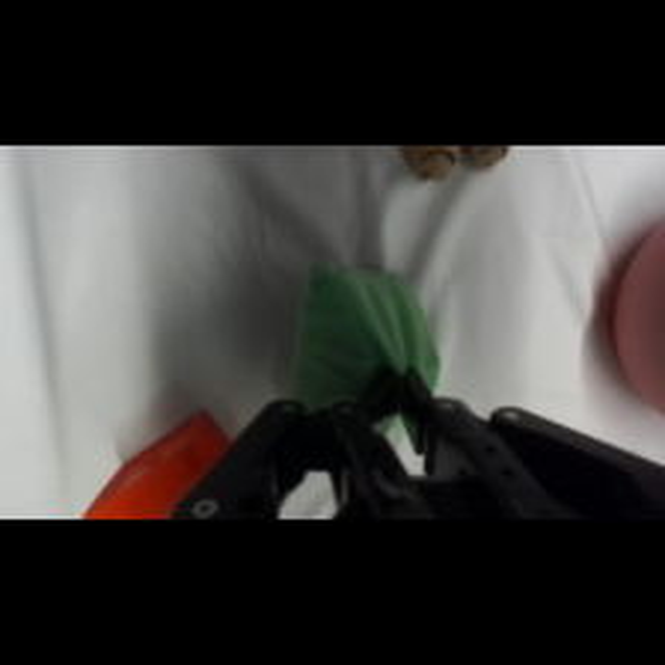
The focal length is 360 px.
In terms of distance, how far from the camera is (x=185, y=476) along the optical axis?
0.538 ft

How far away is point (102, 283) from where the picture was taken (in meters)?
0.186

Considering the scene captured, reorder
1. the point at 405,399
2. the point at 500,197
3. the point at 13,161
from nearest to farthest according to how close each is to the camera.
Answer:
the point at 405,399, the point at 13,161, the point at 500,197

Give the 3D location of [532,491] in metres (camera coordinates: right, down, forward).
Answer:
(0.043, 0.033, 0.077)

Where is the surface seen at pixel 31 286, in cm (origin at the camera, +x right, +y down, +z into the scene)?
(-15.2, -2.5, 18.0)

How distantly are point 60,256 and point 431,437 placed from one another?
7.72 inches

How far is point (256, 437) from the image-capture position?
10.4 centimetres

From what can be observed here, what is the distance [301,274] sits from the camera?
0.204 meters

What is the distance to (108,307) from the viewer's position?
18.8 cm

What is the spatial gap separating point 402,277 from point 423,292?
1.6 cm

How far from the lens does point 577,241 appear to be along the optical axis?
0.770 feet

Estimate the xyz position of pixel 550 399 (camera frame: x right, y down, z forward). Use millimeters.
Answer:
(146, 42, 242)

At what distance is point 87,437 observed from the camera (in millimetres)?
192

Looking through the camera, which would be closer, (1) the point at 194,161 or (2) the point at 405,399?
(2) the point at 405,399

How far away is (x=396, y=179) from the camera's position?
209mm

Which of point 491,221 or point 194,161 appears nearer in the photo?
point 194,161

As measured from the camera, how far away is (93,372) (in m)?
0.190

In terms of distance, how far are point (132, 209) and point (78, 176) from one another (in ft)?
0.092

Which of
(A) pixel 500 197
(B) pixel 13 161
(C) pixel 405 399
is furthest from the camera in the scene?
(A) pixel 500 197

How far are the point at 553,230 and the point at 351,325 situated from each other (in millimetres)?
165

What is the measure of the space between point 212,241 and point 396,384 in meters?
0.125

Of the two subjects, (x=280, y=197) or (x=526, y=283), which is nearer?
(x=280, y=197)

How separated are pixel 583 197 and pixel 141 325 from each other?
28.0 centimetres
